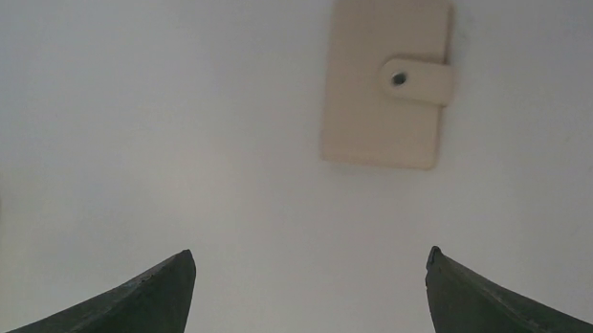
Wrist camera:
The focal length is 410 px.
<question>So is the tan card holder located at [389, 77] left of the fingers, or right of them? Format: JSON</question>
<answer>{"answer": "right"}</answer>
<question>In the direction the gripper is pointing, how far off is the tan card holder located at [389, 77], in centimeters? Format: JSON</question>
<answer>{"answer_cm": 15.5}</answer>
